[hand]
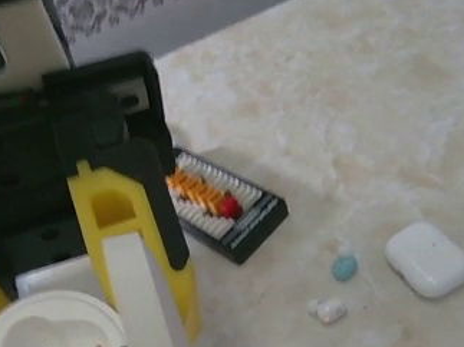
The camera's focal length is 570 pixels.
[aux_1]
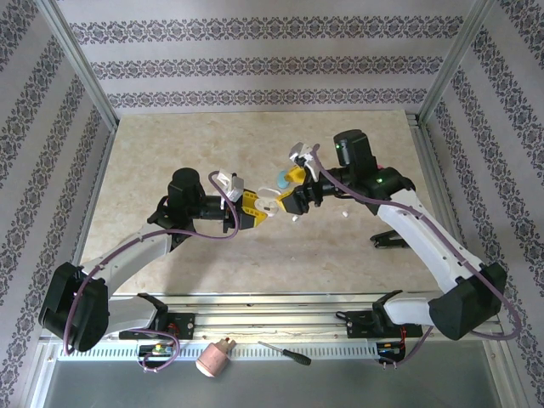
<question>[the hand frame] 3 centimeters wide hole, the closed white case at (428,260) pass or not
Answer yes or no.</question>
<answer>No</answer>
